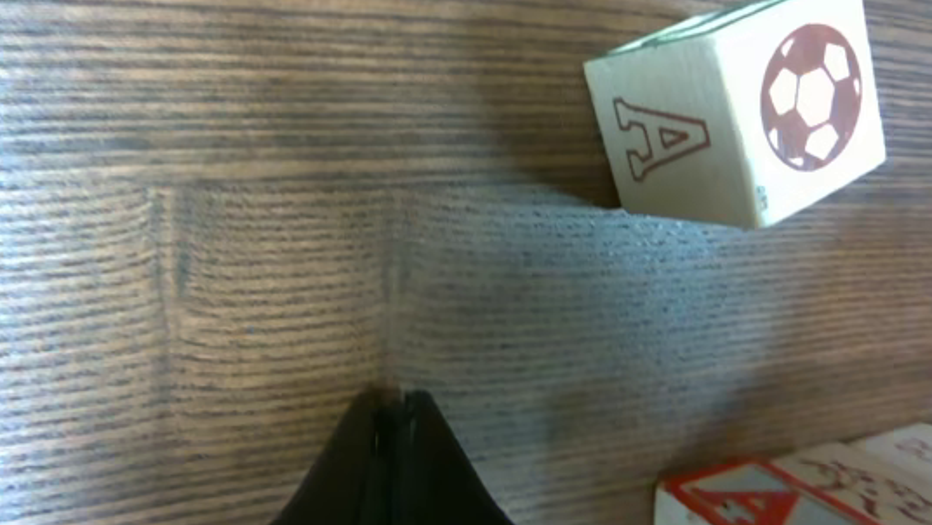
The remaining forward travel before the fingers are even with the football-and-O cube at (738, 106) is 0.3 inches.
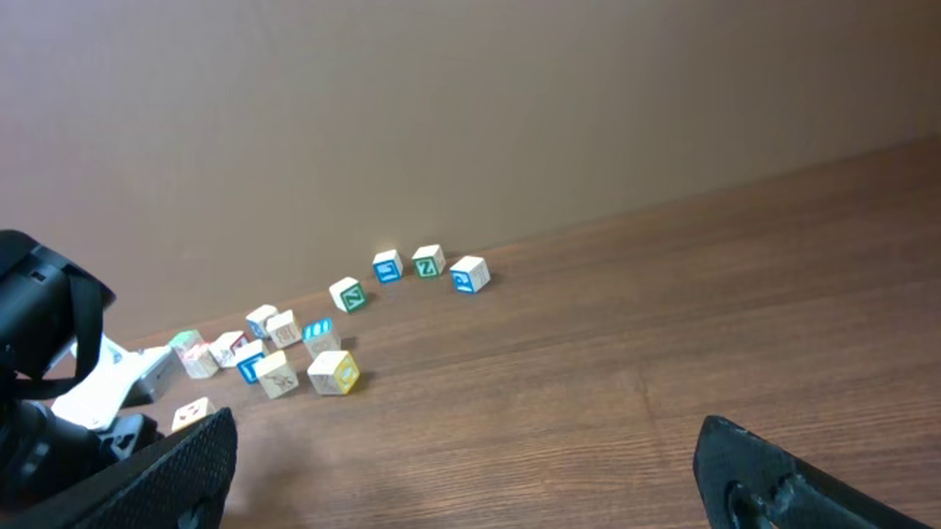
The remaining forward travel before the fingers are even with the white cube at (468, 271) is 15.9 inches.
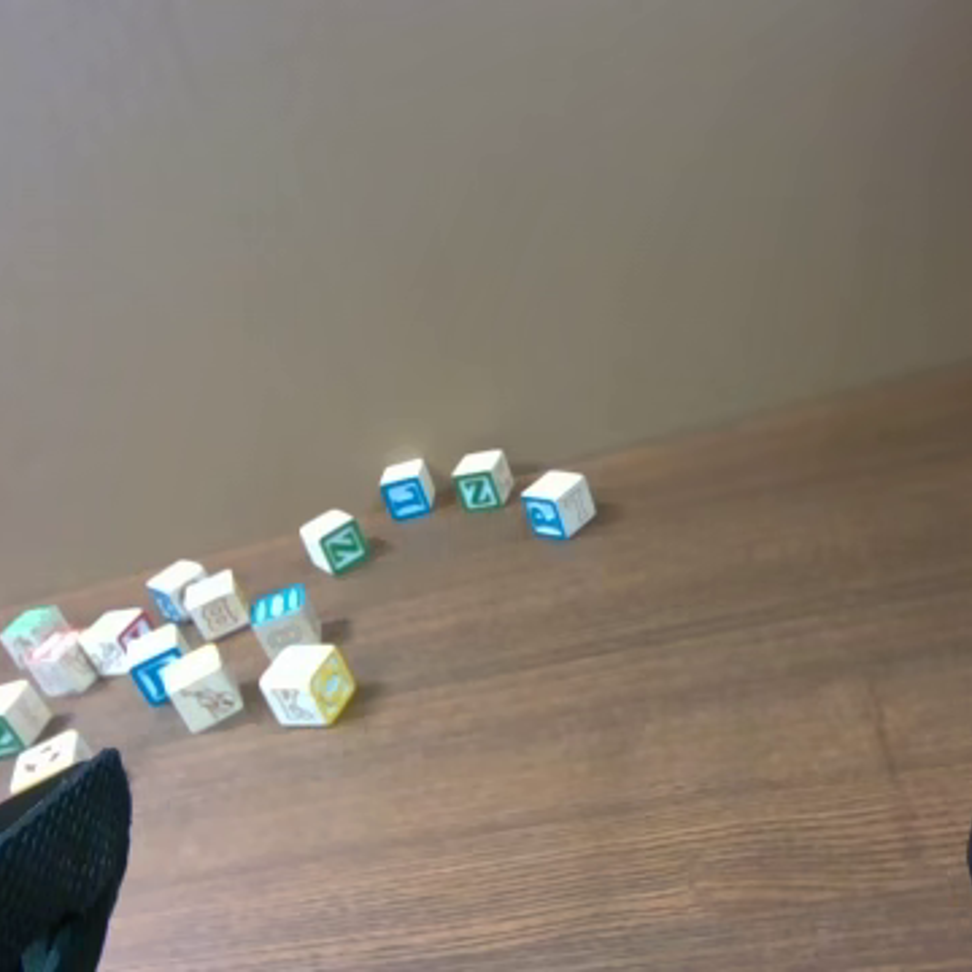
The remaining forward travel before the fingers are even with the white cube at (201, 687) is 11.8 inches.
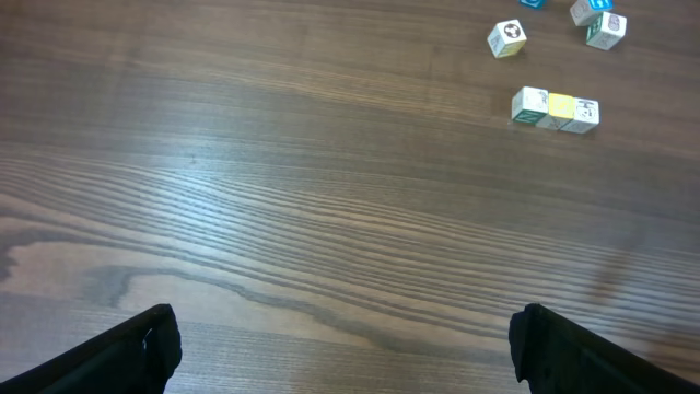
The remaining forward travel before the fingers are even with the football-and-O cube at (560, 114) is 13.3 inches.
